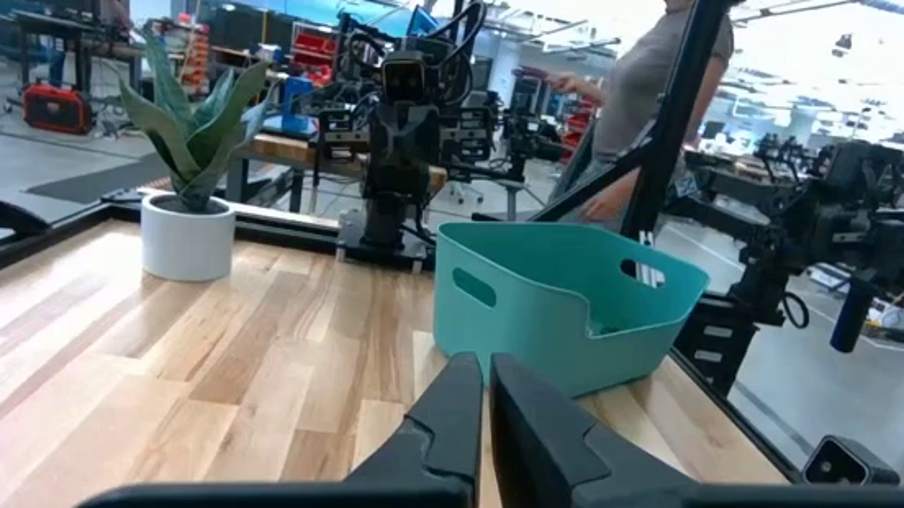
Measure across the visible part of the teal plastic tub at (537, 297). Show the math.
Physical size ≈ 25.8 cm
Edge pixels: (436, 273), (676, 336)
Size in pixels = √((676 - 436)² + (336 - 273)²) = 248 px
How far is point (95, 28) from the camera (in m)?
4.348
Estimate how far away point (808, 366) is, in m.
3.041
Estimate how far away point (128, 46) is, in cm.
452.0
